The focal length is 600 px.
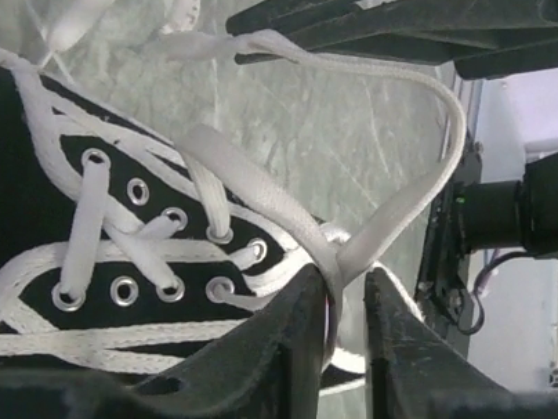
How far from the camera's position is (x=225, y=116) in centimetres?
30.4

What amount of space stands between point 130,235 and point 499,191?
412 millimetres

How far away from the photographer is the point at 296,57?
0.496 ft

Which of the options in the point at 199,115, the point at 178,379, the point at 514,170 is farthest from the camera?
the point at 514,170

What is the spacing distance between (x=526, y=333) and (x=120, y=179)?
709 mm

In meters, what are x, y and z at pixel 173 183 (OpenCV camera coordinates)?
(-0.034, -0.009, 0.203)

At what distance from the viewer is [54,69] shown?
22.9cm

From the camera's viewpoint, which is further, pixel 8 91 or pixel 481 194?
pixel 481 194

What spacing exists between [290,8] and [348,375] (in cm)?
15.6

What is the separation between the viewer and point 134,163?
0.194 m

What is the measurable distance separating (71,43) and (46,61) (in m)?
0.012

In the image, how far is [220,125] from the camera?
299 millimetres

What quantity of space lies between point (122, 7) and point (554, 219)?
37.5 cm

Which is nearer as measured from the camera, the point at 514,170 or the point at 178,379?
the point at 178,379

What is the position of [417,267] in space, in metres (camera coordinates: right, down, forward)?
(0.115, 0.048, 0.479)

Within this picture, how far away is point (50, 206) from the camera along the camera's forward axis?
172mm

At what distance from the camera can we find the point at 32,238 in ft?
0.551

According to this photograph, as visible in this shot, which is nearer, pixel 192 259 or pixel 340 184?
pixel 192 259

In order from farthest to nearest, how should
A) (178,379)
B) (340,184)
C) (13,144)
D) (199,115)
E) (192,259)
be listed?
(340,184)
(199,115)
(192,259)
(13,144)
(178,379)

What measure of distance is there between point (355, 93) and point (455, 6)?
28.2cm

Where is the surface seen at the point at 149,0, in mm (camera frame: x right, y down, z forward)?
(-55, -91, 269)

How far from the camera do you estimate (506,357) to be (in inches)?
26.39

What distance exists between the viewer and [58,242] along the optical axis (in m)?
0.173
